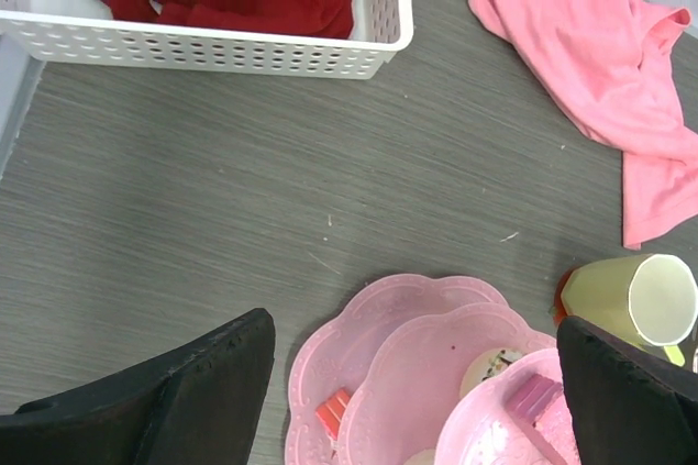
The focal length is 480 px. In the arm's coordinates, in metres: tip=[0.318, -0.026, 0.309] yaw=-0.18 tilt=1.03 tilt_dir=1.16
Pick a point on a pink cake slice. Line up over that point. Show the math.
Pink cake slice: pixel (532, 400)
Where the gripper would land: (301, 321)
Gap right in the picture ≈ 0.090 m
Gap up in the picture ≈ -0.040 m
Picture right, in the arm's axes = (cos(yaw), sin(yaw)) = (cos(-0.18), sin(-0.18)) = (0.984, -0.179)
Picture up, in the arm's axes = (-sin(yaw), cos(yaw)) = (0.179, 0.984)
Move = gap right × picture right + gap up × picture up = 0.090 × (0.984, -0.179) + (-0.040) × (0.179, 0.984) = (0.081, -0.055) m
Goal = tip + move = (0.318, -0.026) + (0.081, -0.055) = (0.399, -0.081) m
Distance to move = √(0.081² + (-0.055)²) = 0.098 m
Already lined up (within 0.02 m)? 0.098 ≥ 0.02, so no
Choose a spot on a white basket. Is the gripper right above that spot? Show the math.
White basket: pixel (63, 39)
Where the gripper would land: (301, 321)
Gap right in the picture ≈ -0.177 m
Gap up in the picture ≈ 0.196 m
Picture right, in the arm's axes = (cos(yaw), sin(yaw)) = (cos(-0.18), sin(-0.18)) = (0.984, -0.179)
Picture up, in the arm's axes = (-sin(yaw), cos(yaw)) = (0.179, 0.984)
Move = gap right × picture right + gap up × picture up = -0.177 × (0.984, -0.179) + 0.196 × (0.179, 0.984) = (-0.139, 0.225) m
Goal = tip + move = (0.318, -0.026) + (-0.139, 0.225) = (0.179, 0.199) m
Distance to move = √((-0.139)² + 0.225²) = 0.264 m
Lined up (within 0.02 m)? 0.264 ≥ 0.02, so no
